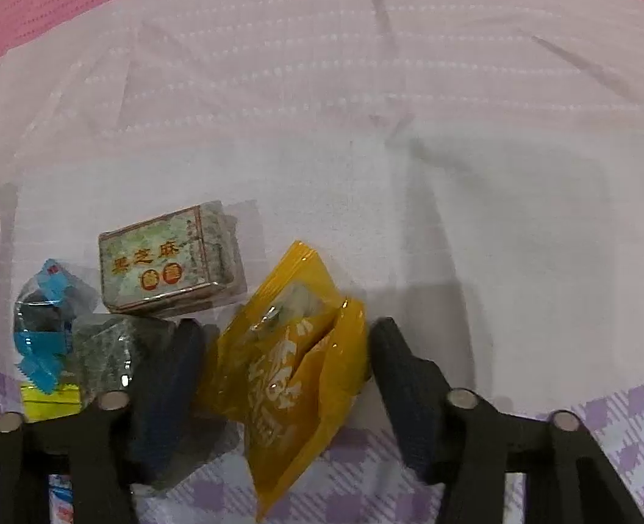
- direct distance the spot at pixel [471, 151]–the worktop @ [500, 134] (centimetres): 1.8
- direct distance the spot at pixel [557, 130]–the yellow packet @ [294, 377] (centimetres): 14.7
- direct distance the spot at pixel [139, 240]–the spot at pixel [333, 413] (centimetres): 8.6
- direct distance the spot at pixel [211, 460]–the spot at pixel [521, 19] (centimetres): 25.2
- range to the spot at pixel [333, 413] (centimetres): 9.3
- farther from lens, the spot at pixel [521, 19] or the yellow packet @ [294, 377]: spot at pixel [521, 19]
